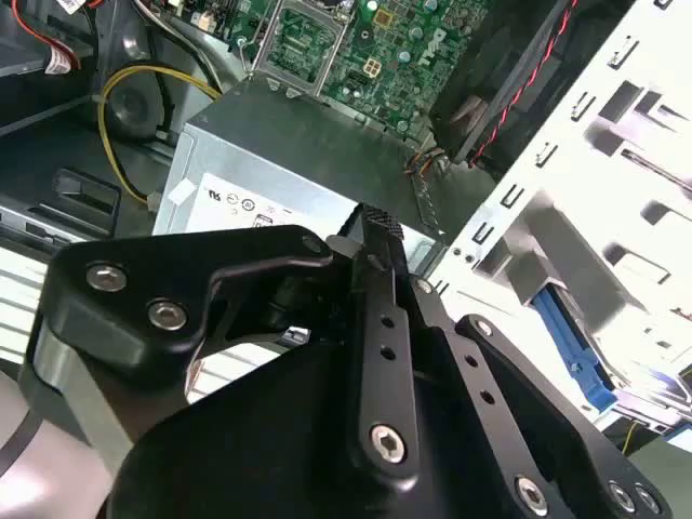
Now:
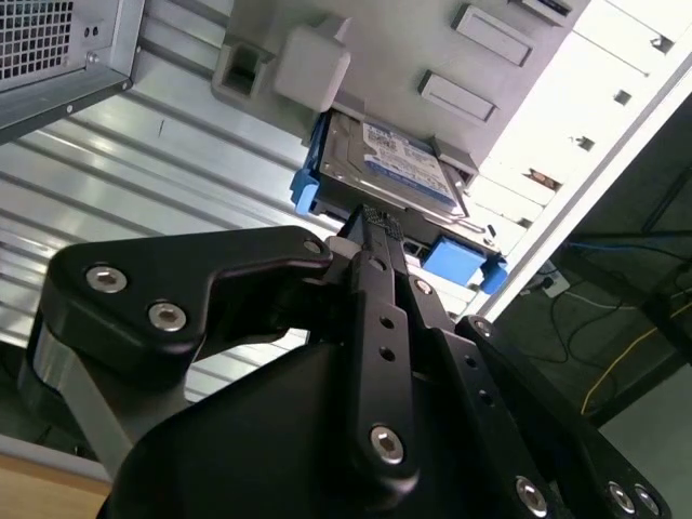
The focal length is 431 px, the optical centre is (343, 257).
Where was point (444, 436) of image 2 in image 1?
on the gripper
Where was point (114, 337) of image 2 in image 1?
on the gripper
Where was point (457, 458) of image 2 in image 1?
on the gripper
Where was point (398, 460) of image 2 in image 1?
on the gripper
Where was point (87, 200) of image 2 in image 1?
hidden
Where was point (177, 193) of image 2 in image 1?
hidden
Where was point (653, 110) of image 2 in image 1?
out of view
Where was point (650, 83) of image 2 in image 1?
out of view
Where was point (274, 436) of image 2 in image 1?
on the gripper
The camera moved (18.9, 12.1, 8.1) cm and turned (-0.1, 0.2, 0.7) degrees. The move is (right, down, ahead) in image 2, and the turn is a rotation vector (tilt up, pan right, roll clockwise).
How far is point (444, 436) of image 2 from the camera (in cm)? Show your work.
In image 1: it moves with the camera, so can't triangulate
Depth ≈ 7.9 cm
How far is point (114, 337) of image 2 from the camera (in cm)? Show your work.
In image 1: it moves with the camera, so can't triangulate
Depth ≈ 6.6 cm
